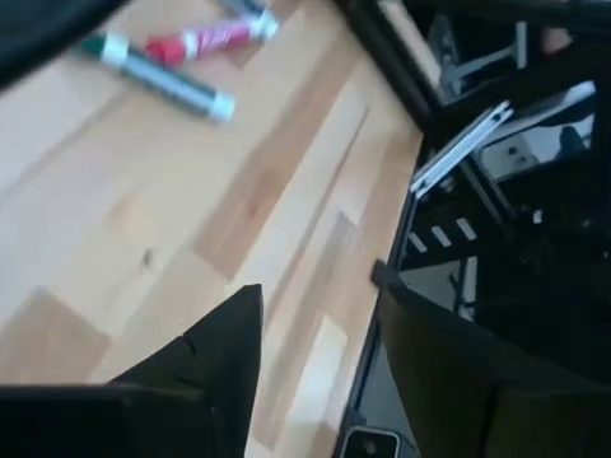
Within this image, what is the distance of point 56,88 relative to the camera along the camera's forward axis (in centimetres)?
22.8

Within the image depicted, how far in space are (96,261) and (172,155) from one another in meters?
0.089

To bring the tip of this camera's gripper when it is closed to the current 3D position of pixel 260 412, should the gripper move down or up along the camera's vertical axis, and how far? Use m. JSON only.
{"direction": "down", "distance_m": 0.102}

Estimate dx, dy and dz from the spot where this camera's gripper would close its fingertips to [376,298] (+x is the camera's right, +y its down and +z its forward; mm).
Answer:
(61, 46, 285)

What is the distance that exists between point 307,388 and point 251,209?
0.140 metres

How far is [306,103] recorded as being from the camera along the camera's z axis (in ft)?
1.301

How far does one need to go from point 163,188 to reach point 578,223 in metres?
0.592

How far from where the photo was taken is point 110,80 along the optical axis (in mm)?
254

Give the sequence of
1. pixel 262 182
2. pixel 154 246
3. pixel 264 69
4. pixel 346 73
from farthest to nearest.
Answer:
1. pixel 346 73
2. pixel 264 69
3. pixel 262 182
4. pixel 154 246

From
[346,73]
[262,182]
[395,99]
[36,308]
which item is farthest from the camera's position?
[395,99]

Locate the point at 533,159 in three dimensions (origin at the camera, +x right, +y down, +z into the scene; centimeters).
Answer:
(180.9, -55.0, 333.7)

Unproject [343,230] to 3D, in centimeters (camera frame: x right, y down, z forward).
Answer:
(3.4, 0.2, 38.6)

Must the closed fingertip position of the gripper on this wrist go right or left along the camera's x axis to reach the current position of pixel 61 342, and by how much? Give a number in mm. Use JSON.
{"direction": "left", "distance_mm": 127}

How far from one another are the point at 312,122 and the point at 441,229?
34.9cm

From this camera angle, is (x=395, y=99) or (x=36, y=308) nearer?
(x=36, y=308)

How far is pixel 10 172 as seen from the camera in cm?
20.1

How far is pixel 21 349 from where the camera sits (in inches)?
7.29

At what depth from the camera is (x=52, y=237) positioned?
0.207 meters

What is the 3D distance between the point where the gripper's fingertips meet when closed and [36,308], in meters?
0.161

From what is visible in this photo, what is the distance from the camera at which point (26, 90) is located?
8.50 inches

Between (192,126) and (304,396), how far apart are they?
0.695 ft

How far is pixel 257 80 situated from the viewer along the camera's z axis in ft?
1.164

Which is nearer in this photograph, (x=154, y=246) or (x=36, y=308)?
(x=36, y=308)

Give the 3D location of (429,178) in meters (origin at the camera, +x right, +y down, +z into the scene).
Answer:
(0.150, -0.061, 0.509)

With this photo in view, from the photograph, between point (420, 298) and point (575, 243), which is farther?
point (575, 243)

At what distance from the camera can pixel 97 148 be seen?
0.237 metres

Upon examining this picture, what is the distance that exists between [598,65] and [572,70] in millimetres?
23
